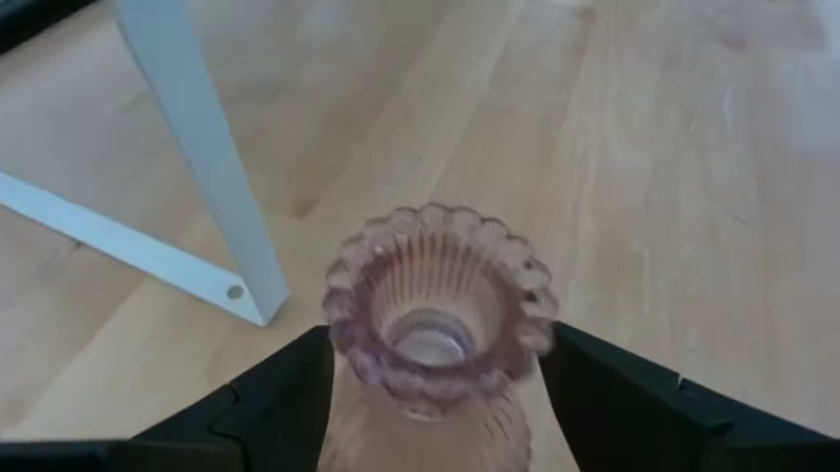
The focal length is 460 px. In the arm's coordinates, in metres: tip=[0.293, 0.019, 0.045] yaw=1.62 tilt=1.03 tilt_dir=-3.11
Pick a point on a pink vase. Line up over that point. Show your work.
Pink vase: at (441, 304)
Going straight down, the gripper lands at: (433, 338)
Error right in the picture ~ 0.001 m
Error up in the picture ~ 0.002 m
Picture right, in the arm's axes = (cos(yaw), sin(yaw)) = (cos(1.62), sin(1.62)) = (-0.049, 0.999)
Picture up, in the arm's axes = (-sin(yaw), cos(yaw)) = (-0.999, -0.049)
Move = error right * picture right + error up * picture up = 0.001 * (-0.049, 0.999) + 0.002 * (-0.999, -0.049) = (-0.002, 0.001) m
Target = tip + move = (0.293, 0.019) + (-0.002, 0.001) = (0.291, 0.020) m
Distance to move = sqrt((-0.002)**2 + 0.001**2) = 0.002 m
Lined up already (within 0.02 m)? 0.002 < 0.02, so yes
